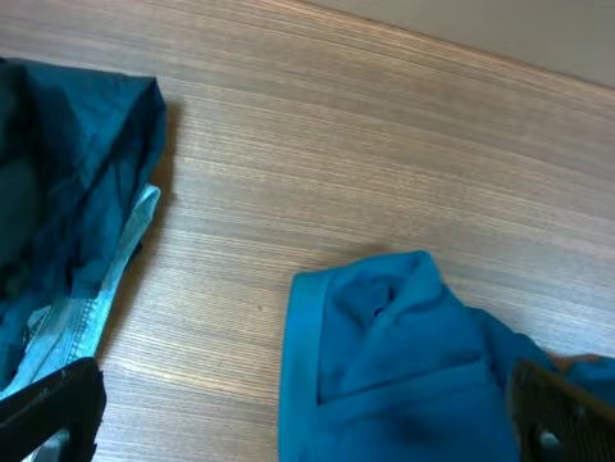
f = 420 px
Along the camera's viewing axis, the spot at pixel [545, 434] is 0.081 metres out.
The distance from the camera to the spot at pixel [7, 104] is 0.259 metres.
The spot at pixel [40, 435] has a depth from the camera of 0.073 metres.
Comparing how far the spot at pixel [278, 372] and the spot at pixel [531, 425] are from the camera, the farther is the spot at pixel [278, 372].
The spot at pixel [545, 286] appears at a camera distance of 0.411 metres.
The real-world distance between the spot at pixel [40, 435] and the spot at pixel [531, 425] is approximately 0.095 metres.
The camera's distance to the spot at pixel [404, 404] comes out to 0.355 metres.
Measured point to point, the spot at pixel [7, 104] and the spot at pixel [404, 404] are 0.368 metres apart.
